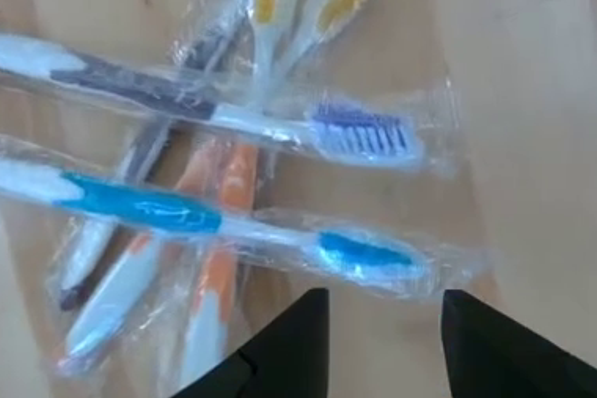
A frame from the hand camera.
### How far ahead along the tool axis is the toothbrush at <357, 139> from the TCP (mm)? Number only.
34

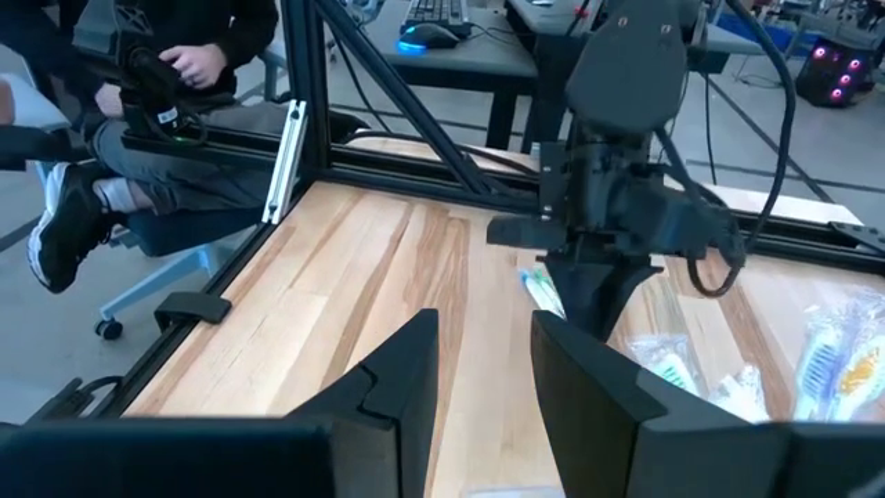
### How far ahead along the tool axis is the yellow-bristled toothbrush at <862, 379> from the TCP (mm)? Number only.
64

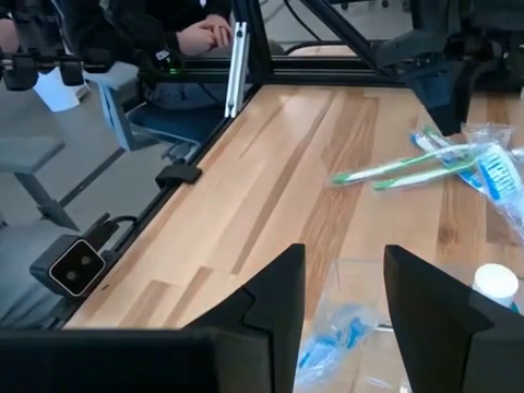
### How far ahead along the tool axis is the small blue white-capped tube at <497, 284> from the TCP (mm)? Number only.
70

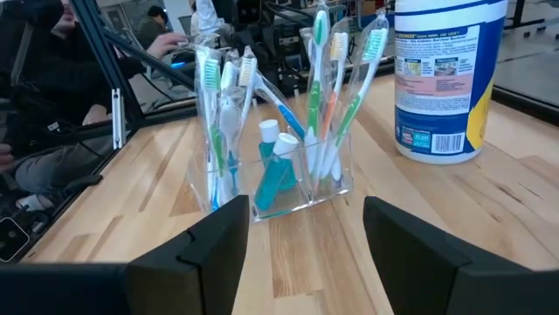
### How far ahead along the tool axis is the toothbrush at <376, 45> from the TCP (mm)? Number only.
202

